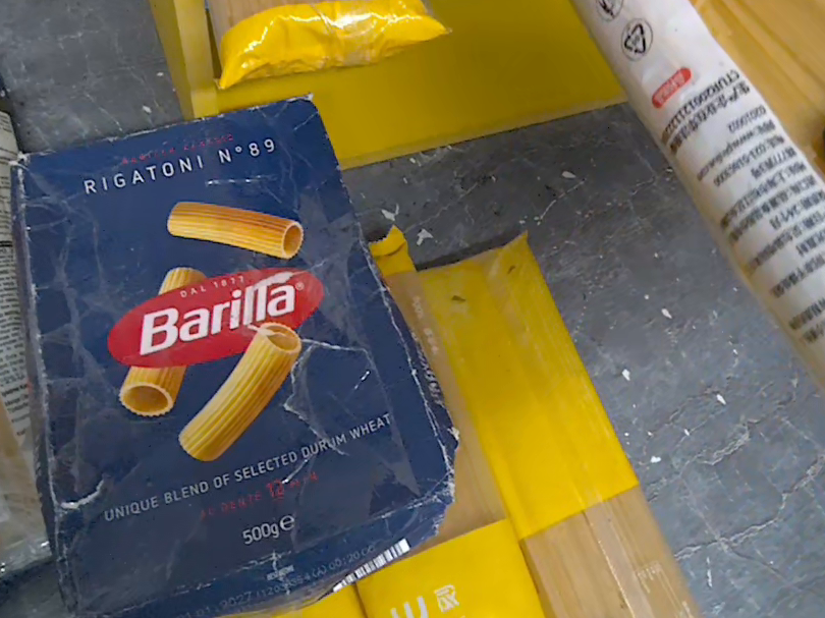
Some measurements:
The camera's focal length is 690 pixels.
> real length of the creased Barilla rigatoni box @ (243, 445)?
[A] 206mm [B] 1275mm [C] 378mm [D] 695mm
A
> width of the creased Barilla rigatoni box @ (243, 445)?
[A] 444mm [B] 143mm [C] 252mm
B
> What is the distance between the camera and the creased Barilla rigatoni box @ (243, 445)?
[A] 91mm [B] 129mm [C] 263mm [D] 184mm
C
